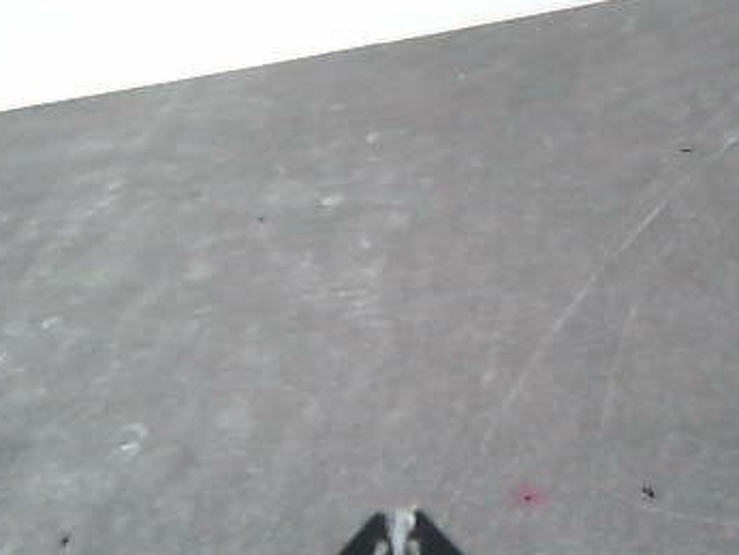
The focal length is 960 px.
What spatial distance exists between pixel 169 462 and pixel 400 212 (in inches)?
7.79

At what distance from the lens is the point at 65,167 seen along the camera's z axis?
0.663 m

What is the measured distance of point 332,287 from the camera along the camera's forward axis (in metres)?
0.444

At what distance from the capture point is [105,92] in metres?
0.806

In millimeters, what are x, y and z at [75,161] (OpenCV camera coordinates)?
(-200, -79, 672)

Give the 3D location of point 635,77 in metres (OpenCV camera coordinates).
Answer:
(0.161, -0.121, 0.591)

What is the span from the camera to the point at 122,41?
79.5cm

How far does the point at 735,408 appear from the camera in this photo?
0.314 metres

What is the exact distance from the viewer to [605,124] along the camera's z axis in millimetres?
541

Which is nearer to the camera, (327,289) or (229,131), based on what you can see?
(327,289)

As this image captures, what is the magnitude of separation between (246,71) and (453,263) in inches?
15.63

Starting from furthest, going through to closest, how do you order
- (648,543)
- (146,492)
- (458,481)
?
(146,492), (458,481), (648,543)

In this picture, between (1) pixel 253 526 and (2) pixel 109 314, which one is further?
(2) pixel 109 314

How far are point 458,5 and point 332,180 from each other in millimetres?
276

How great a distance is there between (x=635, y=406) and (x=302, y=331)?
15.2cm

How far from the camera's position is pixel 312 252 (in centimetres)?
47.9

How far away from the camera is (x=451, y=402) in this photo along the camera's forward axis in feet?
1.151

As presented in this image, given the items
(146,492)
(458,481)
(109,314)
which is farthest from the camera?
(109,314)

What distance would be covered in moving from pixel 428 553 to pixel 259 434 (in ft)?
0.830

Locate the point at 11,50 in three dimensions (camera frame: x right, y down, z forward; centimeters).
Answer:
(-28.7, -18.2, 80.5)

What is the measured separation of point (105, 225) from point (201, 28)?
10.97 inches

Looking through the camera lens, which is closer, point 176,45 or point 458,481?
point 458,481

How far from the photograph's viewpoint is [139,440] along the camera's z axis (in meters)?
0.372
